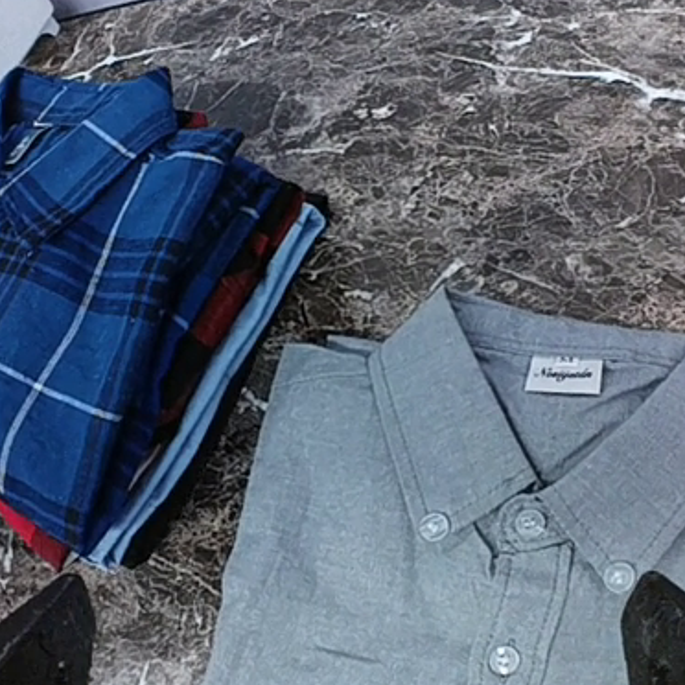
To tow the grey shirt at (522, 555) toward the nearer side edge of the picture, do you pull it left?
no
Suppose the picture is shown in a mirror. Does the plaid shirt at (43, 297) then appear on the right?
yes
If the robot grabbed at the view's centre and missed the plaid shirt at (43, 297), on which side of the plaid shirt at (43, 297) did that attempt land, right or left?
right
